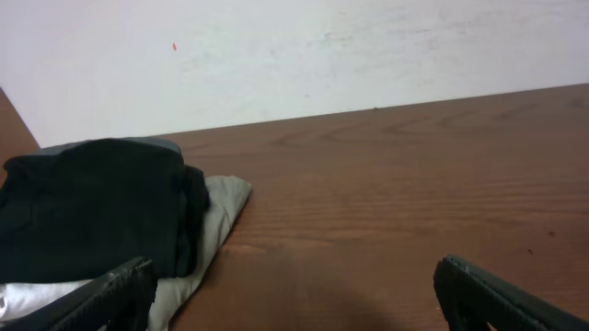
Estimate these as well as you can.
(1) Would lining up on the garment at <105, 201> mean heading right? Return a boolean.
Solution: False
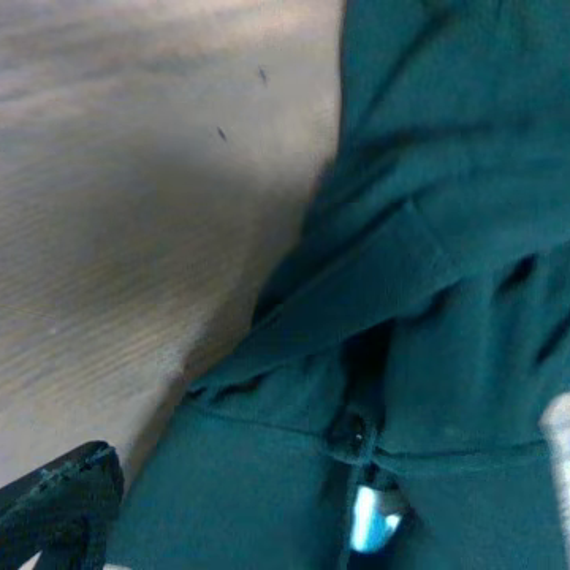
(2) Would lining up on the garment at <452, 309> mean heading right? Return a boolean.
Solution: True
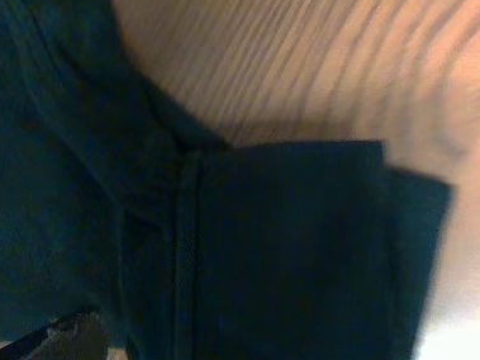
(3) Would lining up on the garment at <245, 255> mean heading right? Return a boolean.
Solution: False
